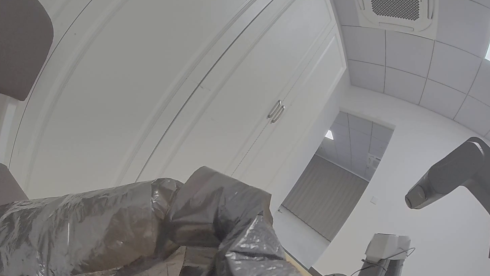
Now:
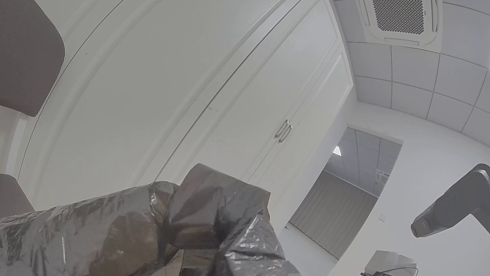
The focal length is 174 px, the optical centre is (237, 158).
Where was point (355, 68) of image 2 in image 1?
[349, 52]
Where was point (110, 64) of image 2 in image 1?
[99, 44]
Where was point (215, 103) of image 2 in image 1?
[207, 82]
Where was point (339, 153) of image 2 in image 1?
[331, 137]
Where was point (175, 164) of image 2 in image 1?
[167, 145]
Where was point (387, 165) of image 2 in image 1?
[379, 149]
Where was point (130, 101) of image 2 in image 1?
[119, 81]
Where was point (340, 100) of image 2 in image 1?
[332, 82]
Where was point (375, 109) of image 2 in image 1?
[367, 93]
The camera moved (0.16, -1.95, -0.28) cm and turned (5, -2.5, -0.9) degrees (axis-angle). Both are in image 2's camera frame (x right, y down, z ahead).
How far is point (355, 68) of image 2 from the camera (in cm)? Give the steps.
In image 1: (349, 52)
Lens distortion: too large to triangulate
Estimated depth ≈ 209.5 cm
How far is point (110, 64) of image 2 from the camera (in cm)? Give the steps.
In image 1: (99, 44)
Lens distortion: too large to triangulate
Estimated depth ≈ 35.7 cm
